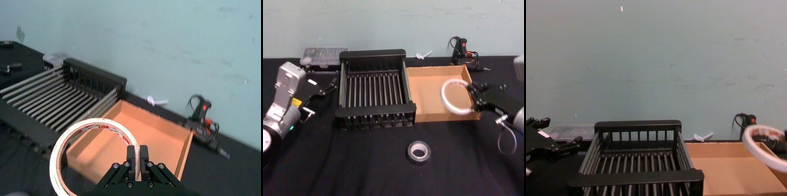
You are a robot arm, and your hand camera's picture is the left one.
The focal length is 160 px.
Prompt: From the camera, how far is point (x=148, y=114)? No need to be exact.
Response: Around 0.42 m

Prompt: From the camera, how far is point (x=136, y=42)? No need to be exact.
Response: Around 0.46 m

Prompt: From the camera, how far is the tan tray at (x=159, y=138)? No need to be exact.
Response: Around 0.40 m

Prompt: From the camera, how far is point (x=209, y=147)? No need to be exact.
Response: Around 0.39 m

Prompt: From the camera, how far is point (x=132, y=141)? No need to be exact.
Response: Around 0.18 m

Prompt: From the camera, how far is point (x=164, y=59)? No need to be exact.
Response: Around 0.44 m

